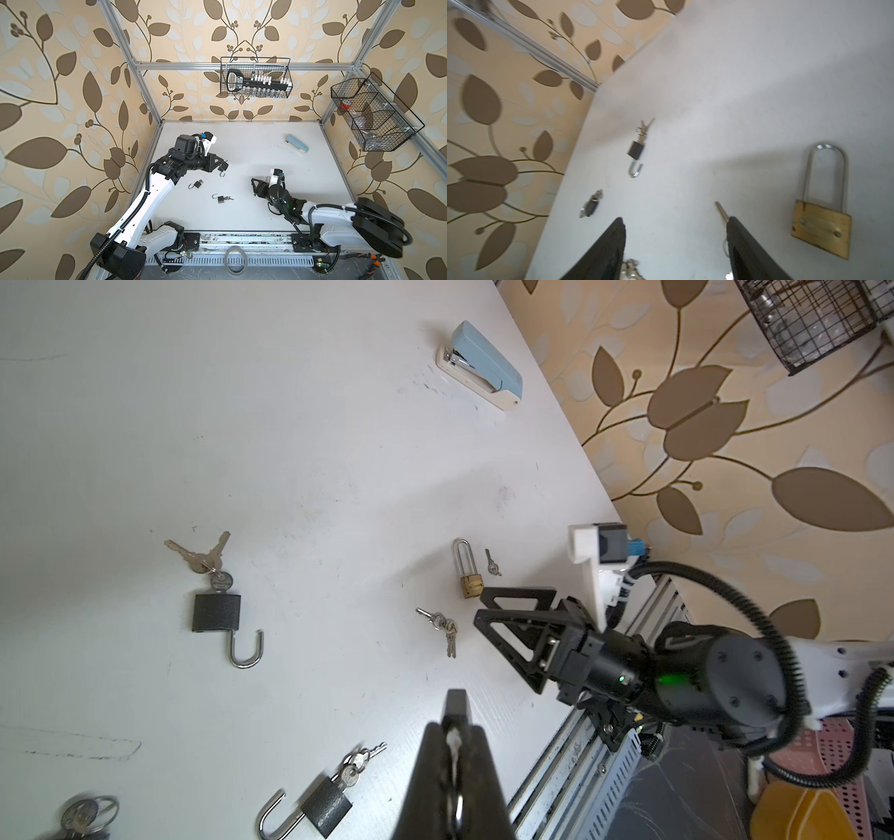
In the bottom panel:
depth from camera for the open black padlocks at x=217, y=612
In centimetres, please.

about 28.5cm

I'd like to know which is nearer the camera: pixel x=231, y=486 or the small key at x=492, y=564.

pixel x=231, y=486

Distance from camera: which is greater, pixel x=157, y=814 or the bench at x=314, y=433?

the bench at x=314, y=433

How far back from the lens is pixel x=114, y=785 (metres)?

about 0.239m

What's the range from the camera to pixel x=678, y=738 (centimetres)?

about 56.8cm

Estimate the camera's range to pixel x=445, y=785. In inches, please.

about 2.9in

